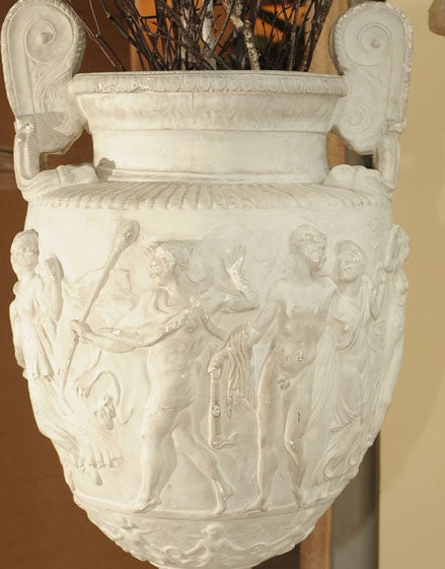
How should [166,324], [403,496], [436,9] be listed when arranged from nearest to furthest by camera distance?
[166,324] → [436,9] → [403,496]

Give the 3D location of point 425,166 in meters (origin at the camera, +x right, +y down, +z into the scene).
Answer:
(0.51, -0.29, 2.98)

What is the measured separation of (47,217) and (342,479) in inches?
25.3

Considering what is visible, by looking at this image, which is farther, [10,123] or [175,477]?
[10,123]

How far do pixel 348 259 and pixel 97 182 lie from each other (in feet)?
1.39

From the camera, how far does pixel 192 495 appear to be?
1809 mm

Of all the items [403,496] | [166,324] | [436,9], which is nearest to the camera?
[166,324]

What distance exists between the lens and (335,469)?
1904 mm

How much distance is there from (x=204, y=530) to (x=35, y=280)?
0.47 m

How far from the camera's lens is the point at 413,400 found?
9.96 ft

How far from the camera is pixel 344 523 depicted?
10.8 feet

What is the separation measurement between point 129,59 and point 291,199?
4.66 feet

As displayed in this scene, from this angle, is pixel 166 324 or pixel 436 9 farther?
pixel 436 9

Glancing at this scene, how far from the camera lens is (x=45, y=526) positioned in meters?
2.78

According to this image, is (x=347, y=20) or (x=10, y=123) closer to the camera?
(x=347, y=20)

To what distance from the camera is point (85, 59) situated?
2.87 meters

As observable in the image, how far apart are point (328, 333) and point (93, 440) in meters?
0.40

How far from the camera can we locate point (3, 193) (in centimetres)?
268

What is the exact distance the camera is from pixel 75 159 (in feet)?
9.46

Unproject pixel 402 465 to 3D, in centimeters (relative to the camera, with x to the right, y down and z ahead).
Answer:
(47, 47, 308)

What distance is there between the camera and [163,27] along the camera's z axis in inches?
76.3

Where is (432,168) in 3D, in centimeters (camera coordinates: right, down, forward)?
(52, -29, 296)

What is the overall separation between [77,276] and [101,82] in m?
0.30
